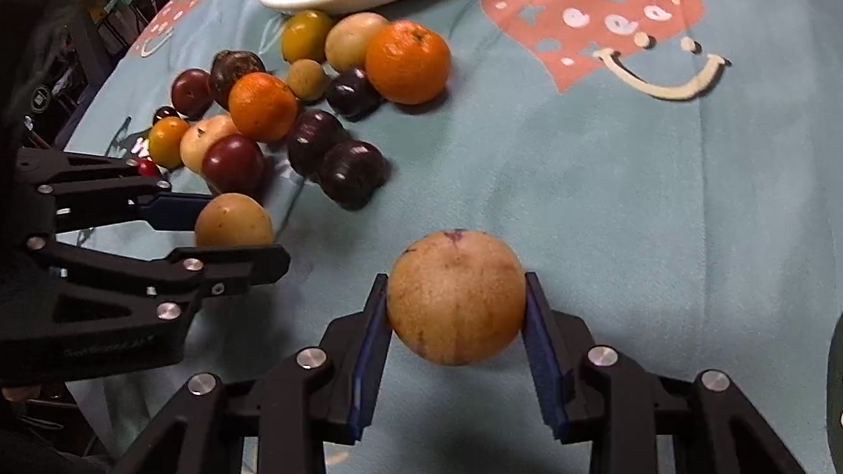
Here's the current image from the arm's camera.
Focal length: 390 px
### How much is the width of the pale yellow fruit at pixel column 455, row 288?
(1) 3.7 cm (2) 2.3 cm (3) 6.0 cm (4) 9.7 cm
1

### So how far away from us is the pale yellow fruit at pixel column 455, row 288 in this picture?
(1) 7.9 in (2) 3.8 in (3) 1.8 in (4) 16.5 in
2

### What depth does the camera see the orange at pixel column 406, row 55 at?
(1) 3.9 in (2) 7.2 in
2

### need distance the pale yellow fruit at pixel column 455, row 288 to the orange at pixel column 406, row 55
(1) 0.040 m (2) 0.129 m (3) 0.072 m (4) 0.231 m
2

